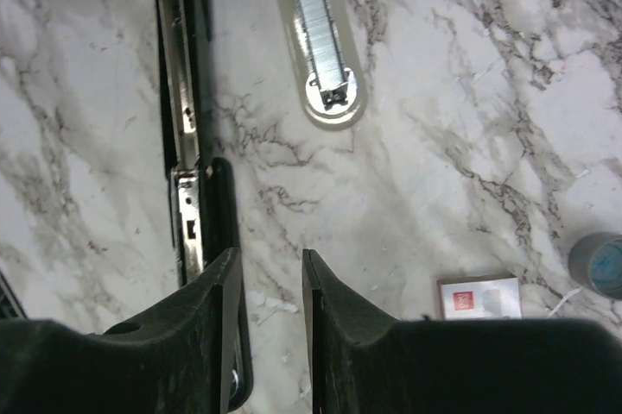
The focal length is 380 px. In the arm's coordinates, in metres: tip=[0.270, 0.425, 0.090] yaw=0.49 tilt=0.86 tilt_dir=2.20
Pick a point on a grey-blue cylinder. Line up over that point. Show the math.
Grey-blue cylinder: pixel (613, 266)
Where the gripper would land: (299, 237)
Gap right in the image: about 0.158 m
Gap up in the image: about -0.013 m
Image right, in the arm's axes = (cos(yaw), sin(yaw)) = (cos(0.49), sin(0.49)) = (0.882, 0.471)
Image up, in the arm's axes = (-sin(yaw), cos(yaw)) = (-0.471, 0.882)
Move = gap right * image right + gap up * image up = 0.158 * (0.882, 0.471) + (-0.013) * (-0.471, 0.882) = (0.145, 0.063) m
New position = tip + move = (0.270, 0.425) + (0.145, 0.063) = (0.415, 0.488) m
Length of the move = sqrt(0.145^2 + 0.063^2) = 0.158 m
Lined up before the move (within 0.02 m)? 0.158 >= 0.02, so no
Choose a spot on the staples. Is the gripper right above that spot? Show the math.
Staples: pixel (322, 39)
Where the gripper would land: (299, 237)
Gap right in the image: about 0.016 m
Gap up in the image: about 0.114 m
Image right, in the arm's axes = (cos(yaw), sin(yaw)) = (cos(0.49), sin(0.49)) = (0.882, 0.471)
Image up, in the arm's axes = (-sin(yaw), cos(yaw)) = (-0.471, 0.882)
Move = gap right * image right + gap up * image up = 0.016 * (0.882, 0.471) + 0.114 * (-0.471, 0.882) = (-0.040, 0.108) m
New position = tip + move = (0.270, 0.425) + (-0.040, 0.108) = (0.230, 0.533) m
Length of the move = sqrt((-0.040)^2 + 0.108^2) = 0.115 m
Lined up (within 0.02 m)? 0.115 >= 0.02, so no
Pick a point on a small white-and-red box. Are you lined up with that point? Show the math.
Small white-and-red box: pixel (480, 297)
Where the gripper would land: (299, 237)
Gap right in the image: about 0.098 m
Gap up in the image: about -0.031 m
Image right, in the arm's axes = (cos(yaw), sin(yaw)) = (cos(0.49), sin(0.49)) = (0.882, 0.471)
Image up, in the arm's axes = (-sin(yaw), cos(yaw)) = (-0.471, 0.882)
Move = gap right * image right + gap up * image up = 0.098 * (0.882, 0.471) + (-0.031) * (-0.471, 0.882) = (0.101, 0.019) m
New position = tip + move = (0.270, 0.425) + (0.101, 0.019) = (0.371, 0.444) m
Length of the move = sqrt(0.101^2 + 0.019^2) = 0.103 m
Lined up (within 0.02 m)? 0.103 >= 0.02, so no
